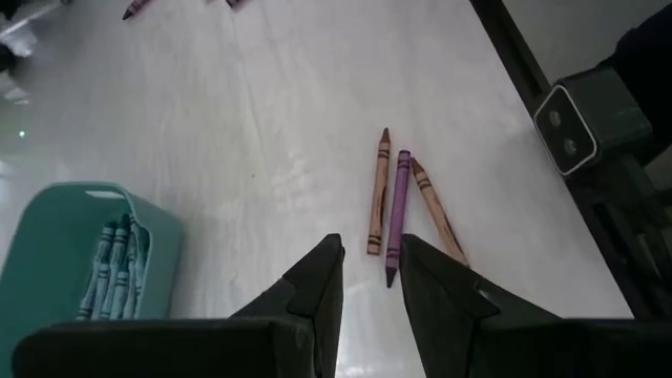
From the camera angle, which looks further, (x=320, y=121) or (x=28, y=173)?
(x=28, y=173)

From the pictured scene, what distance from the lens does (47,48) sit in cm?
42.5

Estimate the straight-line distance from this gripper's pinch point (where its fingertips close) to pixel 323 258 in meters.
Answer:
0.027

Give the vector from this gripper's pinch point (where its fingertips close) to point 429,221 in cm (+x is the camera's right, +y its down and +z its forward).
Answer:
(5.1, 0.0, 12.0)

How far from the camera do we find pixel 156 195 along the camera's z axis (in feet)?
0.991

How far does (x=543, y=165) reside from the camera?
0.724 ft

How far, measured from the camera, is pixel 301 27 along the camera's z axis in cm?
31.8

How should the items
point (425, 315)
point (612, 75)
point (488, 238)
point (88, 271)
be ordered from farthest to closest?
point (88, 271) > point (488, 238) > point (612, 75) > point (425, 315)

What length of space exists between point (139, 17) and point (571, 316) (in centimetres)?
50.0

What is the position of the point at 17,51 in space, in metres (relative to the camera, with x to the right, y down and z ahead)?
(-0.421, -0.184, 0.441)

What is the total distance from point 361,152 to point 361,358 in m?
0.143

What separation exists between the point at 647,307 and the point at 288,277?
212 mm

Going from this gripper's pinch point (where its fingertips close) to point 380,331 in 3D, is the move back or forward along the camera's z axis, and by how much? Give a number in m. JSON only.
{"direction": "forward", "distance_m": 0.107}

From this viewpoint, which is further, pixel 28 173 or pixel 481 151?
pixel 28 173

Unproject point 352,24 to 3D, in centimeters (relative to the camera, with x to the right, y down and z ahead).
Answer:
(1.2, -15.0, 30.2)

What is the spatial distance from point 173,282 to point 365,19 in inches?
10.84

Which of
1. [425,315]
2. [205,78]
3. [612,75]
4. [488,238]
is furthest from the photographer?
[205,78]

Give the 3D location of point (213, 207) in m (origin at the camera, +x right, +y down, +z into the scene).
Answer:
(-0.104, 0.012, 0.281)

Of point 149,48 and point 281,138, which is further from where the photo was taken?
point 149,48

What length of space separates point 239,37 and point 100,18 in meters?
0.220

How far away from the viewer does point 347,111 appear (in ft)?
0.902

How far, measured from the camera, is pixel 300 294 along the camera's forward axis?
0.068m

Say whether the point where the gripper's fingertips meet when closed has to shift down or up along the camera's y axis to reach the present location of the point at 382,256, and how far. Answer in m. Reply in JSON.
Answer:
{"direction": "down", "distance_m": 0.025}

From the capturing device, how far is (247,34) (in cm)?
33.5

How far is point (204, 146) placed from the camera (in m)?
0.305

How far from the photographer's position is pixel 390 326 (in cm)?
21.6
